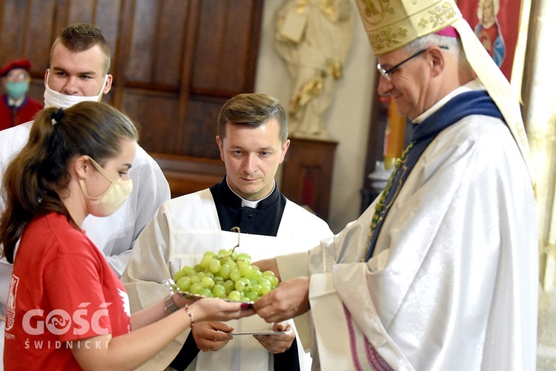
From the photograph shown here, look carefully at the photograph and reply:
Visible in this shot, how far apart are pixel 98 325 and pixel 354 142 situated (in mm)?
6632

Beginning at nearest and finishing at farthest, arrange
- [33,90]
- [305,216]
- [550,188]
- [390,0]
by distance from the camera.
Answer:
[390,0], [305,216], [550,188], [33,90]

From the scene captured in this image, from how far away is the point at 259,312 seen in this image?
2.15 m

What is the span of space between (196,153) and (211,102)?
62cm

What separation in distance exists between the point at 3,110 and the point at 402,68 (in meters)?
5.07

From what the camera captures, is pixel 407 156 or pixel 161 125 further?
pixel 161 125

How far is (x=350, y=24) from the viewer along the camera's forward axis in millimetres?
8016

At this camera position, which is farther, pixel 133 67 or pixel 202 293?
pixel 133 67

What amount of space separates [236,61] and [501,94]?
245 inches

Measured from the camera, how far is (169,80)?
823 centimetres

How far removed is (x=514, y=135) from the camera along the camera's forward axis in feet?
7.12

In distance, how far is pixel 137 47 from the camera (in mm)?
8148

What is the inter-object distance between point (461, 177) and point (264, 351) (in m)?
1.07

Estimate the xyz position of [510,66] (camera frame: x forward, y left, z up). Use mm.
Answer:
(4824, -1569, 803)

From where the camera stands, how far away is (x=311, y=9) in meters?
7.89

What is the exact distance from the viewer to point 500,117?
220cm

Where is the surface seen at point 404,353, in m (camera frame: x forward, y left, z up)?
(2.00, -0.35, -0.47)

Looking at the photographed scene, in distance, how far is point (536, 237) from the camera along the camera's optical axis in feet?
7.00

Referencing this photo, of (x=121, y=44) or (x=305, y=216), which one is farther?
(x=121, y=44)

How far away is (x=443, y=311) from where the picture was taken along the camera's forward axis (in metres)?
2.00

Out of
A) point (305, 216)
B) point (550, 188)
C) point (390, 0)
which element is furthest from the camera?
point (550, 188)

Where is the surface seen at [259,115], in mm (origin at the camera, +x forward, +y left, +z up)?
(2801, 71, 275)

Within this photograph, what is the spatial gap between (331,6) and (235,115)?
5.42 m
